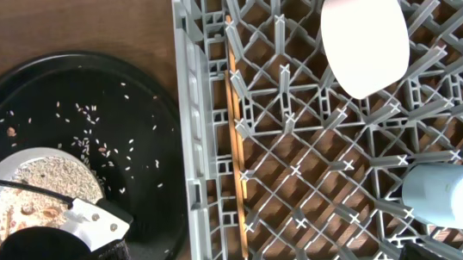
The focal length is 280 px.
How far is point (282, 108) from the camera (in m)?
0.365
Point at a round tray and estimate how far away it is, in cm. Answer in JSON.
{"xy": [108, 129], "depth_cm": 39.4}
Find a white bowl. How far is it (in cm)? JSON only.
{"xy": [364, 43], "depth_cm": 27.2}
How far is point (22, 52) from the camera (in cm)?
41.7
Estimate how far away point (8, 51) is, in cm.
41.9
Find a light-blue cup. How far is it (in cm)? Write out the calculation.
Position in the image: (457, 197)
Edge pixels: (455, 228), (460, 165)
Size in the image = sqrt((460 - 455)^2 + (228 - 165)^2) = 63 px
Physical size: about 6.2 cm
Distance from the camera = focal length * physical size / size in the image = 280 * 6.2 / 63 = 27.6 cm
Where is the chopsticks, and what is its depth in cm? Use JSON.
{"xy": [237, 155], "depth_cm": 36.6}
